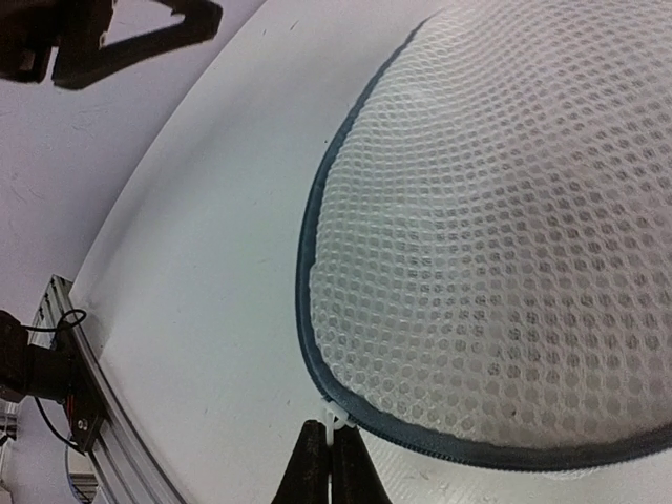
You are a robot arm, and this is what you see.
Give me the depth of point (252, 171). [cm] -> Its depth is about 34.5 cm.
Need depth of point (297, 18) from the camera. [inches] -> It's about 17.7 in away.
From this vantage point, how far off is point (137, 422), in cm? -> It's roughly 29.6 cm from the lens.
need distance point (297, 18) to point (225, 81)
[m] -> It's about 0.141 m.
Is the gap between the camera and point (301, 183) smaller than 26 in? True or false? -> true
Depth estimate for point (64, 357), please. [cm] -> Roughly 34.6 cm.
